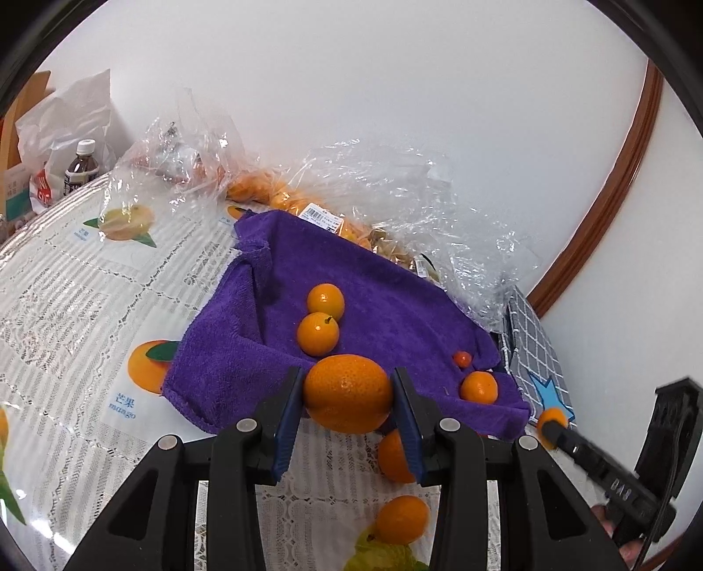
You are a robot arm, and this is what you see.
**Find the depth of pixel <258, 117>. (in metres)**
approx. 0.362 m

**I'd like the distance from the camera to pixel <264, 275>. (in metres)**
approx. 0.198 m

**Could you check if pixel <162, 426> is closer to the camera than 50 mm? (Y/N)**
N

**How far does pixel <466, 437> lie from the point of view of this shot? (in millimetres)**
approx. 68 mm

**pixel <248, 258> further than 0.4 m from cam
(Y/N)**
N

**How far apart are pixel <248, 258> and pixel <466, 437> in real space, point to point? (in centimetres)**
approx. 17.5 cm

